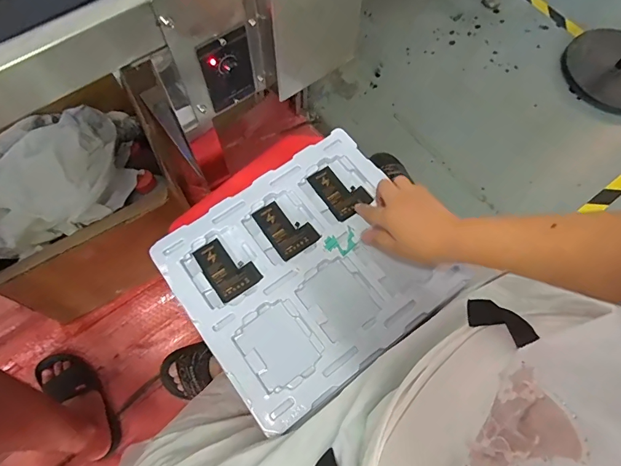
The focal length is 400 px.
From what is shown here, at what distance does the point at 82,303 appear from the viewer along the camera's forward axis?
871 mm

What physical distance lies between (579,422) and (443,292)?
316 millimetres

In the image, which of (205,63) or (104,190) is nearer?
(205,63)

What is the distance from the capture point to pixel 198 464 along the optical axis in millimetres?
420

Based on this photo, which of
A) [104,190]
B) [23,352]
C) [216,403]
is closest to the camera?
[216,403]

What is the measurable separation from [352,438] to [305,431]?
54mm

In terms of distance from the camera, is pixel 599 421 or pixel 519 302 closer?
pixel 599 421

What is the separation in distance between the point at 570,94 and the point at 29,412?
5.274ft

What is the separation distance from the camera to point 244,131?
3.687 feet

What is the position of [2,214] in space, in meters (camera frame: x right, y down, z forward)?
(-0.547, -0.032, 0.712)

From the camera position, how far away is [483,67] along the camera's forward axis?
1.330m

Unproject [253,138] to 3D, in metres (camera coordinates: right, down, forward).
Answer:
(-0.164, -0.270, 1.147)

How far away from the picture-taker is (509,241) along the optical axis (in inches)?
14.98

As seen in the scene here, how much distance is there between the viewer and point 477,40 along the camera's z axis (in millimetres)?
1386

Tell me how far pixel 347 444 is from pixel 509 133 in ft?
3.782

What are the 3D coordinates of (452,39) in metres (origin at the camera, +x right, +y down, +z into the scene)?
(0.492, -0.668, 1.385)

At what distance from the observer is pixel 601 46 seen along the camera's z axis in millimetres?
1318

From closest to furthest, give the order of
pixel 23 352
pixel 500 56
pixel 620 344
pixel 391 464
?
pixel 620 344
pixel 391 464
pixel 23 352
pixel 500 56

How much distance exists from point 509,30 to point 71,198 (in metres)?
1.464

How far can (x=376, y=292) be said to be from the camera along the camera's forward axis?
0.501m

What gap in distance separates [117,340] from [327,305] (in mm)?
665

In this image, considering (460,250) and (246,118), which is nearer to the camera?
(460,250)

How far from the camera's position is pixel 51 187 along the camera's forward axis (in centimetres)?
70.4
